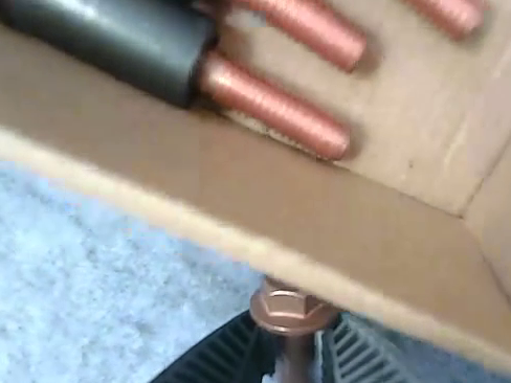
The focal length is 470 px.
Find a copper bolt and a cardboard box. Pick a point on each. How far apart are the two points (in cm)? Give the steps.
Copper bolt: at (226, 82), depth ≈ 9.2 cm
Cardboard box: at (474, 229), depth ≈ 10.1 cm
Offset across the image ≈ 5.9 cm
Depth offset = 10.1 - 9.2 = 0.9 cm
Distance = √(offset across the image² + depth offset²) = √(5.9² + 0.9²) = 6.0 cm
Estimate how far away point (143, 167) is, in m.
0.065
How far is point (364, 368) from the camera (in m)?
0.101
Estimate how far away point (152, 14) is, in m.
0.085
